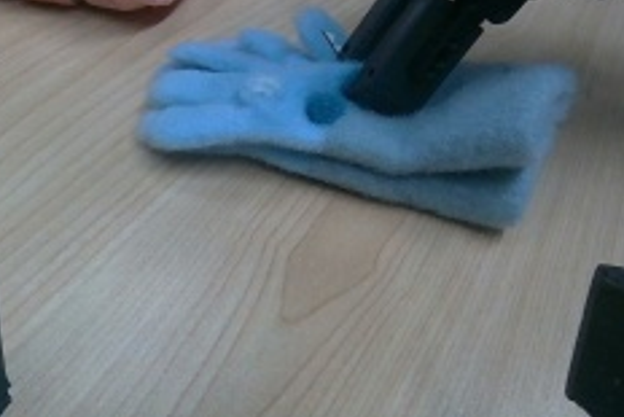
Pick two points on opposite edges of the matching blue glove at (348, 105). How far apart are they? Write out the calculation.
Physical size: about 13.3 cm
Edge pixels: (171, 64), (546, 152)
Size in the image = sqrt((546 - 171)^2 + (152 - 64)^2) = 385 px
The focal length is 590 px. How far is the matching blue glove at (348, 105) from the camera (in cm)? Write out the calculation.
Depth = focal length * physical size / size in the image = 590 * 13.3 / 385 = 20.4 cm
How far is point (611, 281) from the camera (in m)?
0.081
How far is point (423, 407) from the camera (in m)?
0.137
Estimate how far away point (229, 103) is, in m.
0.192
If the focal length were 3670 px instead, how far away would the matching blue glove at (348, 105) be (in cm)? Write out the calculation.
Depth = focal length * physical size / size in the image = 3670 * 13.3 / 385 = 126.8 cm
